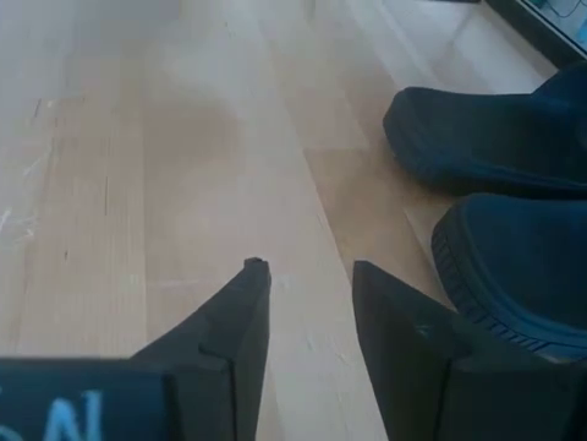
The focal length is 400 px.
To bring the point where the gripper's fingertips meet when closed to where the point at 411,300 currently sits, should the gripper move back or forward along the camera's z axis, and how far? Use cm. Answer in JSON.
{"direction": "back", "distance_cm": 2.9}

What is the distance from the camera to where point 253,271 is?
0.318ft

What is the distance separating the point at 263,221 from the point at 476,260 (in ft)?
0.342

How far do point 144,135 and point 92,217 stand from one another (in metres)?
0.065

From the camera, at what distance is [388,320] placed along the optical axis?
3.11 inches

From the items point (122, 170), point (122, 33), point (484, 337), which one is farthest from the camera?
point (122, 33)

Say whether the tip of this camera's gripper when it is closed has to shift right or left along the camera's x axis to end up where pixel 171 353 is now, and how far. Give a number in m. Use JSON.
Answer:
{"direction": "left", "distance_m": 0.024}

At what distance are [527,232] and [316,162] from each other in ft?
0.397

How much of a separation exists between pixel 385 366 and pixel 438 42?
39.5 cm

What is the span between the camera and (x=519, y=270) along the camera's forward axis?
0.181 meters

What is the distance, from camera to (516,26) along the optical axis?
44.5 centimetres

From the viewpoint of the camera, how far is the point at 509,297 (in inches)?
6.67

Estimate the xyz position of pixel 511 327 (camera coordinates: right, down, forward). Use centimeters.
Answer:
(9.2, 4.5, 17.1)

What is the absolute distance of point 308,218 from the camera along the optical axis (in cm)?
22.2

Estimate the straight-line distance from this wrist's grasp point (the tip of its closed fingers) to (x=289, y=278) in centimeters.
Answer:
8.6

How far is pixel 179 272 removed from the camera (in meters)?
0.183

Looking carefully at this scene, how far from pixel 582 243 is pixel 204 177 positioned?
7.80 inches

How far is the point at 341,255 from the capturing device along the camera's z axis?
0.691 ft

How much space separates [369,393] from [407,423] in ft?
0.339

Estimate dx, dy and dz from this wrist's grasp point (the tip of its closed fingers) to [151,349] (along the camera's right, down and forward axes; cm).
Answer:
(-2.8, 0.2, -4.9)

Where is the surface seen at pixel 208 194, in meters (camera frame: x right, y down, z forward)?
(-0.047, -0.014, 0.215)

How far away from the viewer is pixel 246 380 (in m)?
0.073

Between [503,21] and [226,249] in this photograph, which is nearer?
[226,249]

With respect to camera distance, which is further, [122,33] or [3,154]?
[122,33]

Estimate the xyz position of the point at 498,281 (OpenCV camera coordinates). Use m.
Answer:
(0.087, 0.026, 0.173)

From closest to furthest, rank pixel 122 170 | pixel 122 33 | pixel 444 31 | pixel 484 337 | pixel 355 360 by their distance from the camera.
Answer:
pixel 484 337 → pixel 355 360 → pixel 122 170 → pixel 122 33 → pixel 444 31
